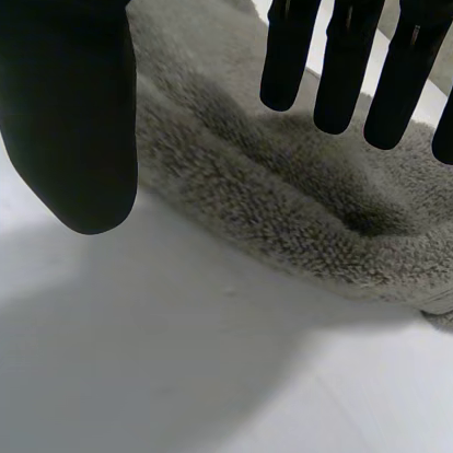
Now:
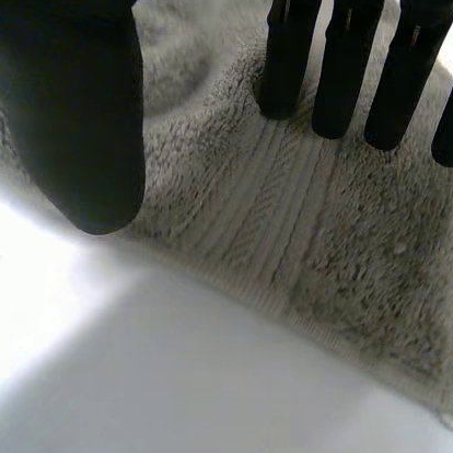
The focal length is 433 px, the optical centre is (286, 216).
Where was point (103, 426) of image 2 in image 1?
out of view
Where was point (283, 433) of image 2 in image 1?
out of view
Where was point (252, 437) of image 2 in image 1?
out of view
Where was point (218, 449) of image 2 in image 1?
out of view
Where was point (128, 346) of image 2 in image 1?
out of view
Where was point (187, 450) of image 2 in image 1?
out of view
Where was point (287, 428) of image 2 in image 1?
out of view
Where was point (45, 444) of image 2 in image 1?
out of view
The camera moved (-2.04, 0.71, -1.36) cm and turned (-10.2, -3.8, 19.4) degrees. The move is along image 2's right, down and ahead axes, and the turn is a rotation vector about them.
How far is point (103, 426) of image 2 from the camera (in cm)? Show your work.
Match in image 1: out of view, so can't triangulate
Depth by eye ≈ 10.4 cm
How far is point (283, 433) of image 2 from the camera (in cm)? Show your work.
Match in image 1: out of view, so can't triangulate
Depth by eye ≈ 11.2 cm
